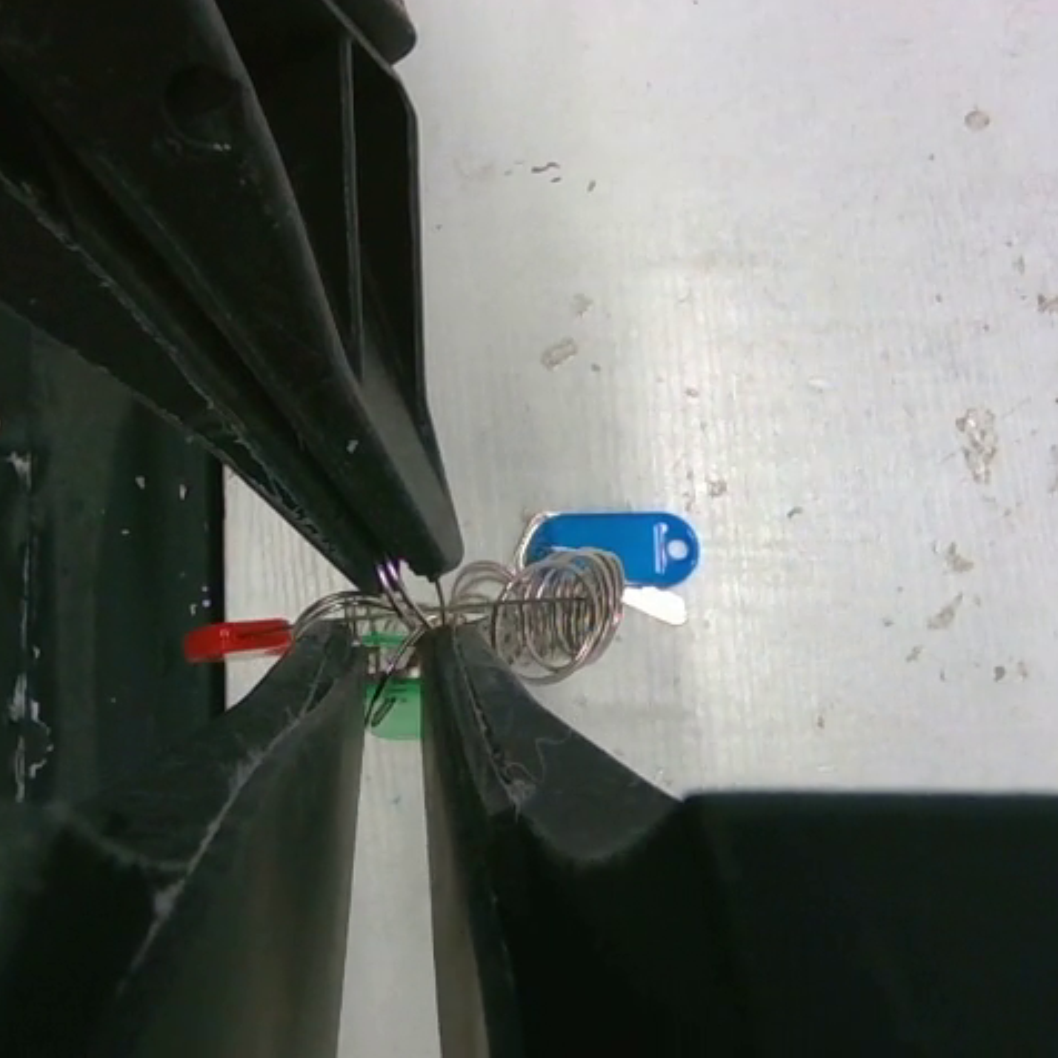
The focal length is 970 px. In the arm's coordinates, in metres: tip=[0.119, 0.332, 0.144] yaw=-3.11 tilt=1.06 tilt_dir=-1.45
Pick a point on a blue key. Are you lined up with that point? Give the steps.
Blue key: pixel (647, 536)
Going straight down, the gripper lands at: (473, 671)
Offset right in the picture ≈ 0.052 m
Offset up in the picture ≈ 0.038 m
Picture right, in the arm's axes = (cos(yaw), sin(yaw)) = (cos(-3.11), sin(-3.11)) = (-1.000, -0.032)
Picture up, in the arm's axes = (-sin(yaw), cos(yaw)) = (0.032, -1.000)
Move = offset right × picture right + offset up × picture up = 0.052 × (-1.000, -0.032) + 0.038 × (0.032, -1.000) = (-0.051, -0.040) m
New position = tip + move = (0.119, 0.332) + (-0.051, -0.040) = (0.068, 0.292) m
Length of the move = √((-0.051)² + (-0.040)²) = 0.065 m
Lined up (within 0.02 m)? 0.065 ≥ 0.02, so no
